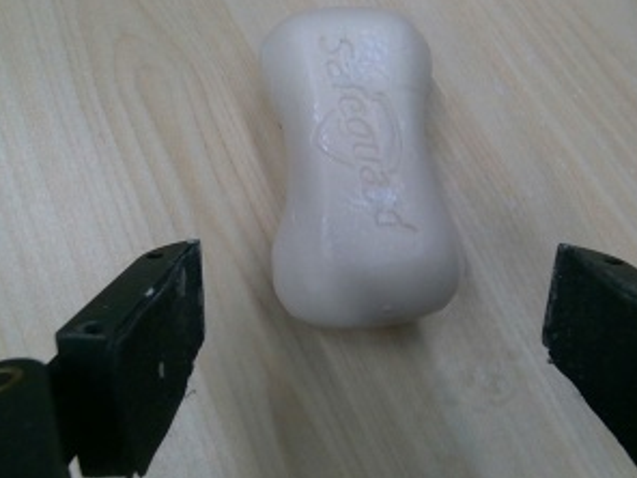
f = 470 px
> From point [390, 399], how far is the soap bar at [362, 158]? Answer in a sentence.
My estimate is 7.0 centimeters.
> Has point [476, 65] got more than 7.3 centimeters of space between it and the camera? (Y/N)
Y.
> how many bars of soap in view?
just one
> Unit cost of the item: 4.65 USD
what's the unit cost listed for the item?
The listed unit cost is 4.65 USD.
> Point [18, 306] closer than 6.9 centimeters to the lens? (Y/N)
N.
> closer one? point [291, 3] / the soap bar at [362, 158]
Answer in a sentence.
The soap bar at [362, 158] is nearer.
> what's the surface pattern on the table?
It has a light wood grain pattern.
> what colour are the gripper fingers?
black
